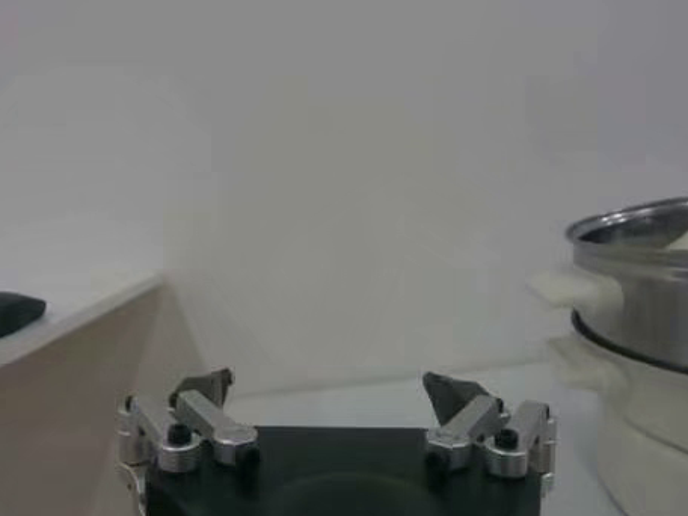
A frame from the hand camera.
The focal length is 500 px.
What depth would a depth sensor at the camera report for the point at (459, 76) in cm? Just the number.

64.1

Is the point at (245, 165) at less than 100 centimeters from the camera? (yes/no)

yes

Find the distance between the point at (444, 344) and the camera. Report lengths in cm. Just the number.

71.2

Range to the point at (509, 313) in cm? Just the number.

69.5

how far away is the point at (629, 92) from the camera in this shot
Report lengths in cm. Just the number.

62.9

